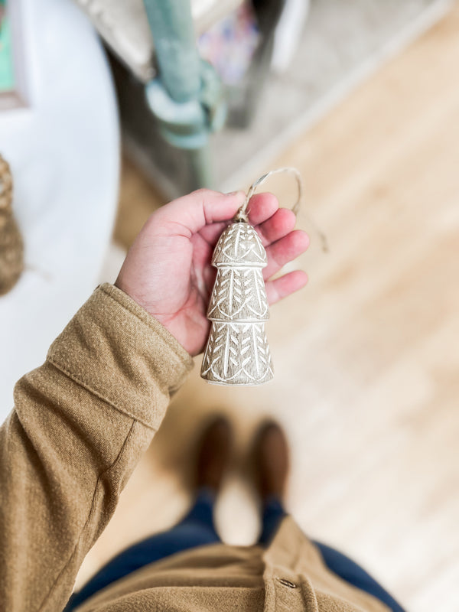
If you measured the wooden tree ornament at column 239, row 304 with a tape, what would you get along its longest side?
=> Around 13.0 cm, longest side.
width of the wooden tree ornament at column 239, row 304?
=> Approximately 3.6 cm.
